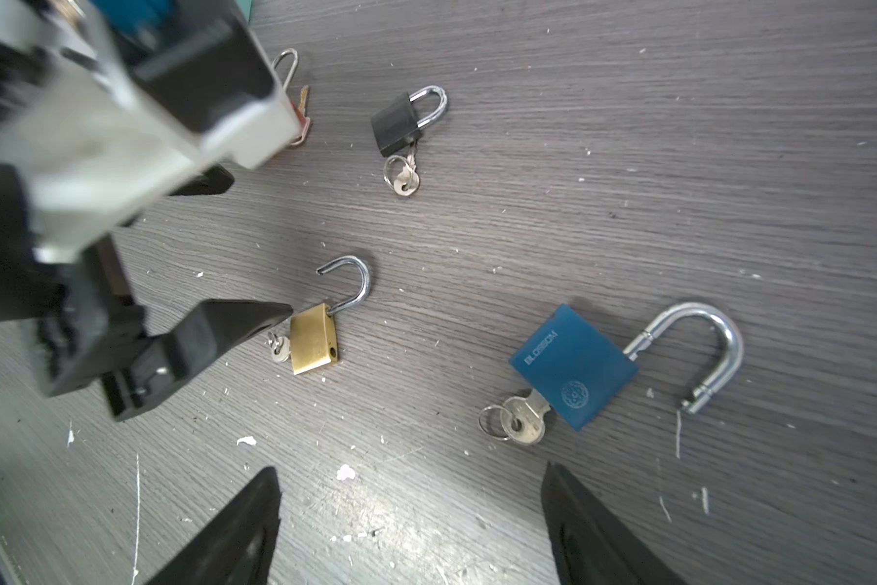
Relative to the gripper, how far over to the left or right is the open brass padlock near (313, 339)?

5.8 centimetres to the left.

the depth at the open brass padlock near (313, 339)?

19.6 centimetres.

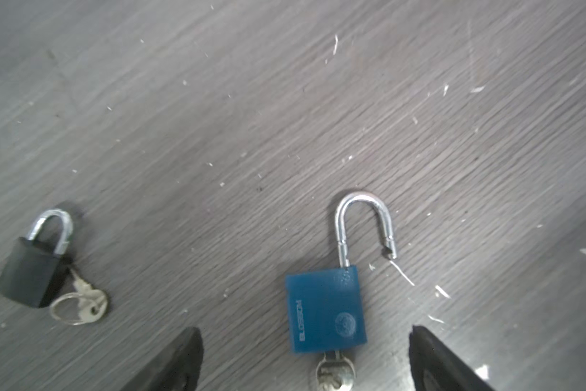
Relative to the gripper, how far over to the left or right is the open padlock near (323, 310)?

1.1 centimetres to the right.

the depth at the open padlock near (323, 310)?

11.7 centimetres.

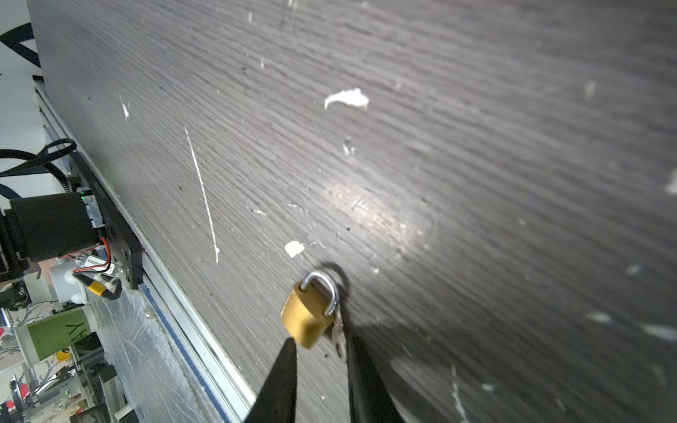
Relative to the gripper, how far over to the left or right is the small brass padlock near (307, 314)?

0.5 centimetres to the left.

the depth at the small brass padlock near (307, 314)?

9.2 centimetres.

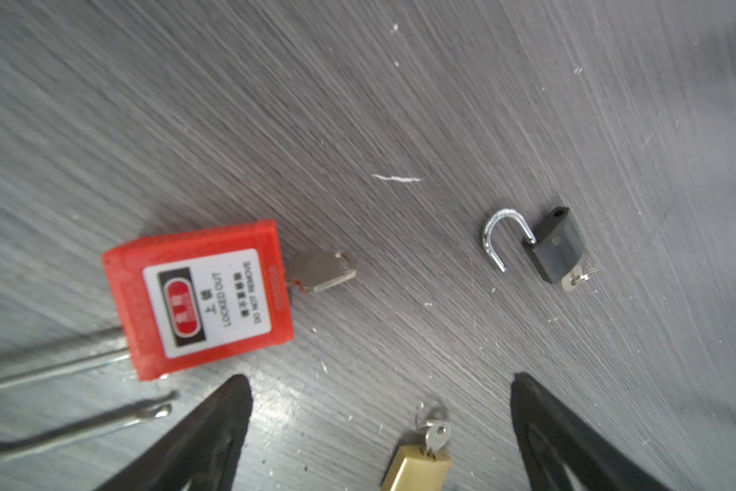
Relative to the gripper, how far over to the left or right is the red padlock near (198, 298)?

5.5 centimetres to the left.

the depth at the black padlock near (556, 248)?

15.3 centimetres.

